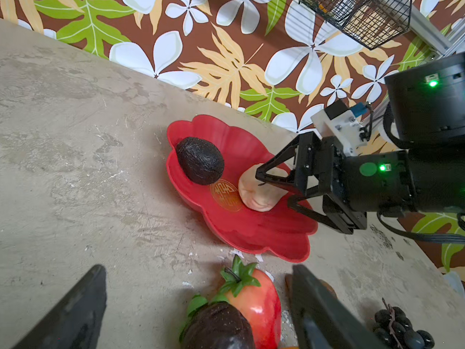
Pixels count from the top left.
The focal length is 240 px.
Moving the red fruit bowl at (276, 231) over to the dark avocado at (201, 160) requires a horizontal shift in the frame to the left.
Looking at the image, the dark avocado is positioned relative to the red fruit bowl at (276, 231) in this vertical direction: up.
